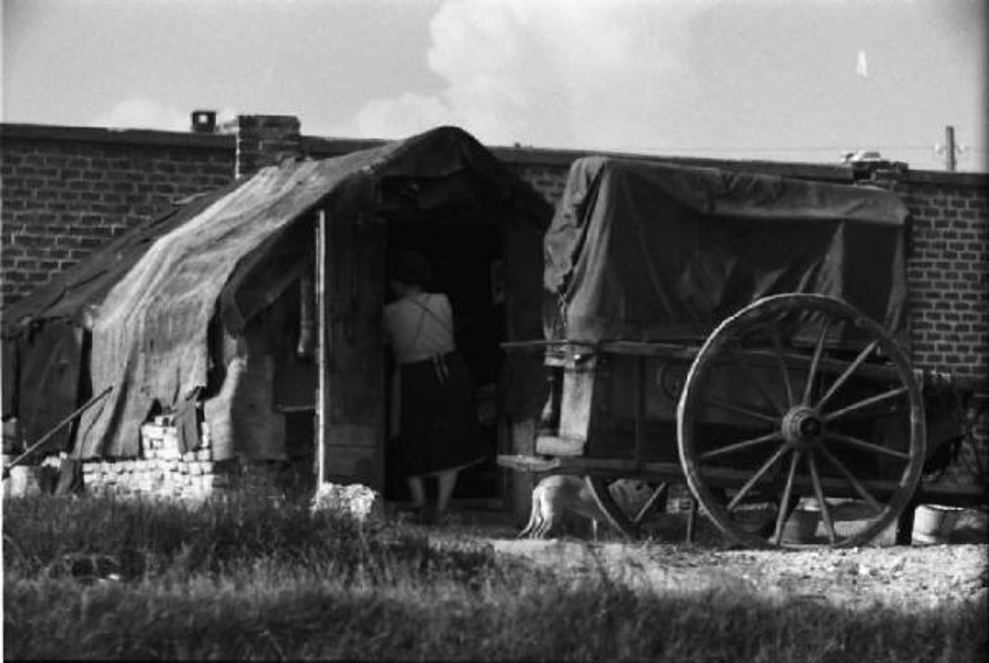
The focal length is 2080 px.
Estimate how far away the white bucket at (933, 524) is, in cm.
1550.0
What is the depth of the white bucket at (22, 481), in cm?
1733.6
